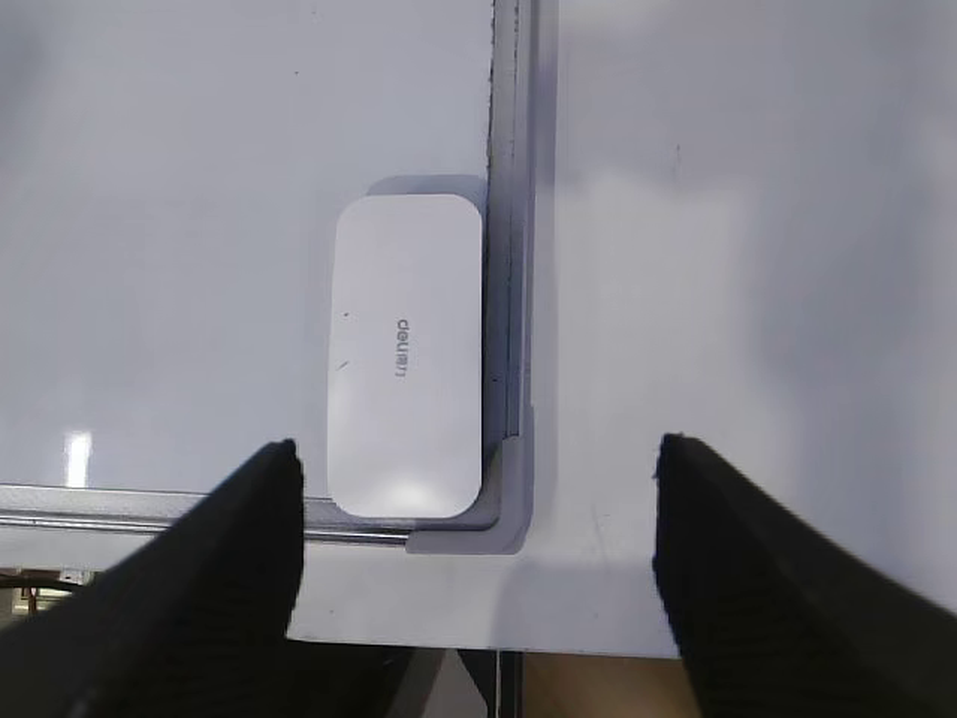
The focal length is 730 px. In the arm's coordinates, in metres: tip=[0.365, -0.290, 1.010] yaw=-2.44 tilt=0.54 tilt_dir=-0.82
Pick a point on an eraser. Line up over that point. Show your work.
Eraser: at (407, 352)
Spot straight below the gripper: (479, 445)
Offset right in the picture ~ -0.028 m
Offset up in the picture ~ 0.037 m
Picture right, in the arm's axes = (cos(yaw), sin(yaw)) = (cos(-2.44), sin(-2.44)) = (-0.764, -0.645)
Picture up, in the arm's axes = (-sin(yaw), cos(yaw)) = (0.645, -0.764)
Move = offset right * picture right + offset up * picture up = -0.028 * (-0.764, -0.645) + 0.037 * (0.645, -0.764) = (0.045, -0.010) m
New position = tip + move = (0.365, -0.290) + (0.045, -0.010) = (0.410, -0.300) m
Length of the move = sqrt(0.045**2 + (-0.010)**2) = 0.046 m
Lined up before moving (within 0.02 m)? 0.046 >= 0.02, so no
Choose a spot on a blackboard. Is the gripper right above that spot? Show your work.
Blackboard: at (225, 223)
Spot straight below the gripper: (479, 445)
Offset right in the picture ~ -0.118 m
Offset up in the picture ~ 0.101 m
Picture right, in the arm's axes = (cos(yaw), sin(yaw)) = (cos(-2.44), sin(-2.44)) = (-0.764, -0.645)
Picture up, in the arm's axes = (-sin(yaw), cos(yaw)) = (0.645, -0.764)
Move = offset right * picture right + offset up * picture up = -0.118 * (-0.764, -0.645) + 0.101 * (0.645, -0.764) = (0.155, -0.001) m
New position = tip + move = (0.365, -0.290) + (0.155, -0.001) = (0.520, -0.291) m
Length of the move = sqrt(0.155**2 + (-0.001)**2) = 0.155 m
Lined up (within 0.02 m)? 0.155 >= 0.02, so no
